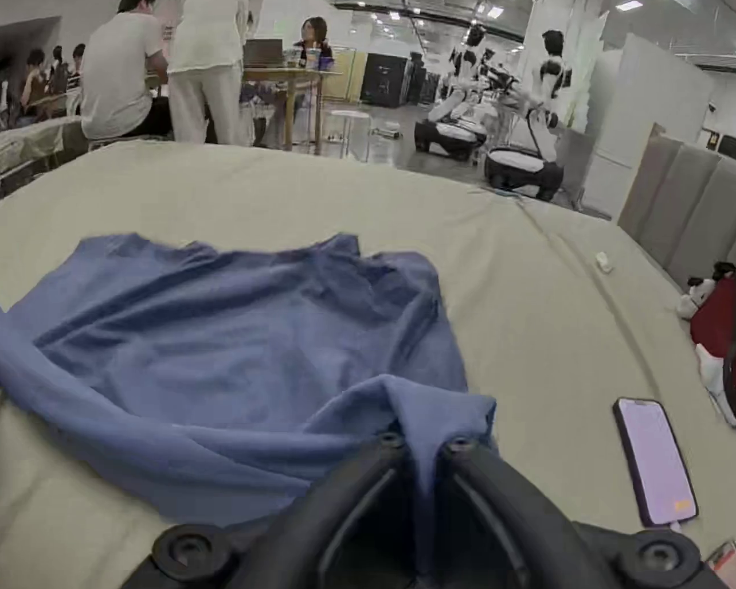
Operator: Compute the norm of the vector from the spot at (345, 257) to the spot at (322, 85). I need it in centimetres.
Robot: Around 205.5 centimeters
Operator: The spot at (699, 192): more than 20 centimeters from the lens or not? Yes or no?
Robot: Yes
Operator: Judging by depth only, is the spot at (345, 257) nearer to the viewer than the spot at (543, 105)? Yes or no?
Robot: Yes
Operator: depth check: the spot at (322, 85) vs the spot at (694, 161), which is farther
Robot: The spot at (322, 85)
